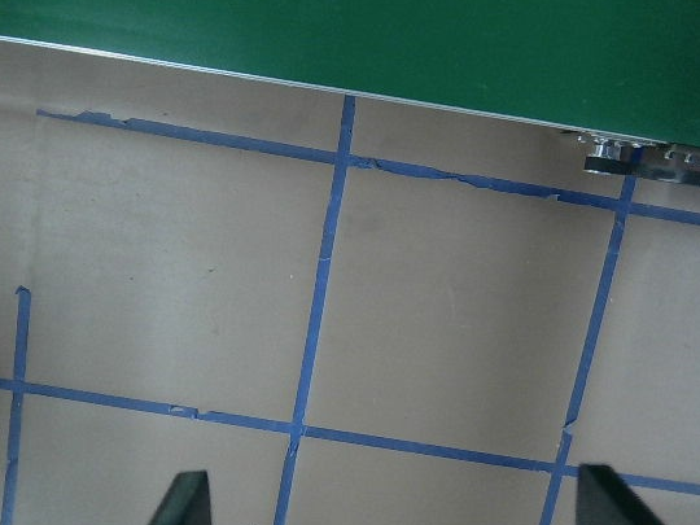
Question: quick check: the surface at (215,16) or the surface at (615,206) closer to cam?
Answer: surface at (215,16)

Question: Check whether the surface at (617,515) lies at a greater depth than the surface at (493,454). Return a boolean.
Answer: False

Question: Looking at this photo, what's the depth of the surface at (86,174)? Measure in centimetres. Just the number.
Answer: 49.6

